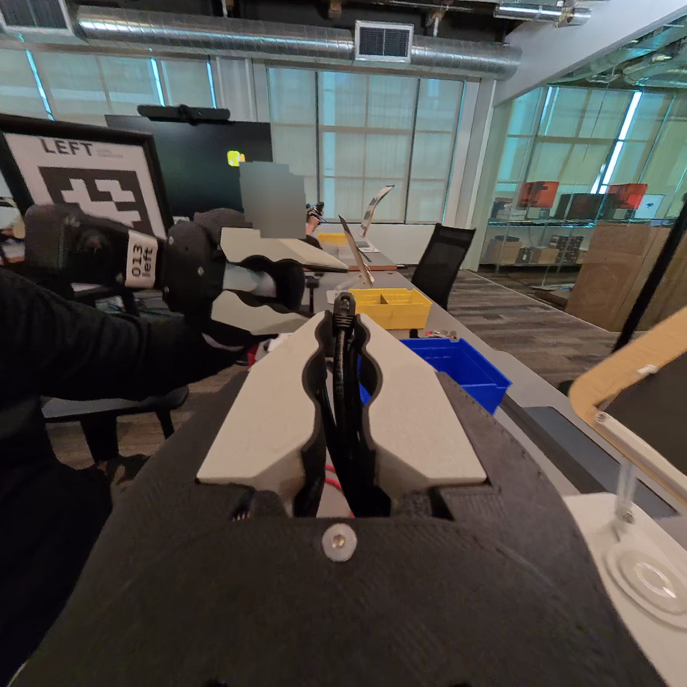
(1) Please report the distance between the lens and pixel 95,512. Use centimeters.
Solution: 36.5 centimeters.
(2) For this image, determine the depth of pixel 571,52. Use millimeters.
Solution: 3021 millimeters.
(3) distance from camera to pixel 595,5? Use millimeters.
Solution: 2757 millimeters.
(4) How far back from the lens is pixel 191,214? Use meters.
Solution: 3.425 meters.
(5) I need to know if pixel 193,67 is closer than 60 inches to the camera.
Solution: No.
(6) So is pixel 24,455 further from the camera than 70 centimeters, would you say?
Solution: No.
